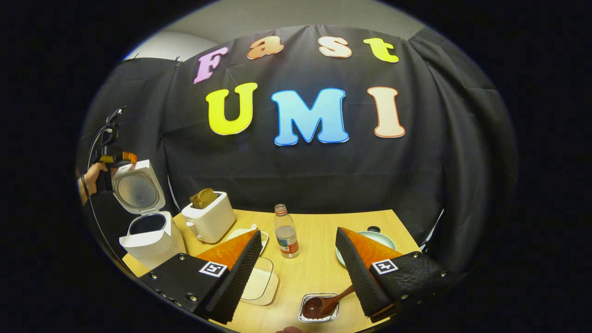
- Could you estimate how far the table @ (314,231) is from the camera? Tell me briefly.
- The table @ (314,231) sits 20 in from the camera.
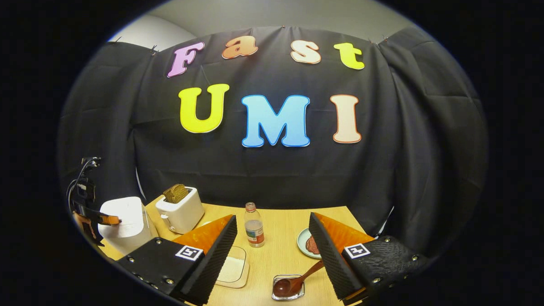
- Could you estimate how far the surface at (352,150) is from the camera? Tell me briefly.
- The surface at (352,150) sits 28 in from the camera.
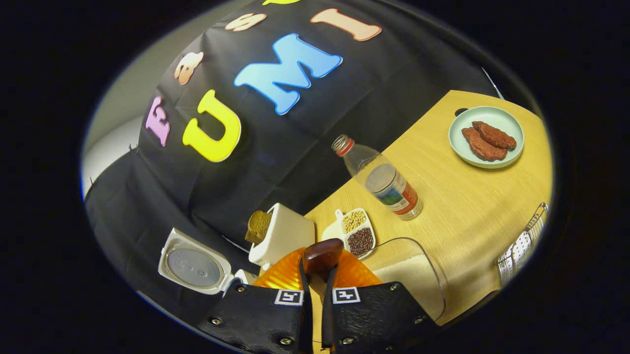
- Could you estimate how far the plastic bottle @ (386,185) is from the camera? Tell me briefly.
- The plastic bottle @ (386,185) sits 8 in from the camera.
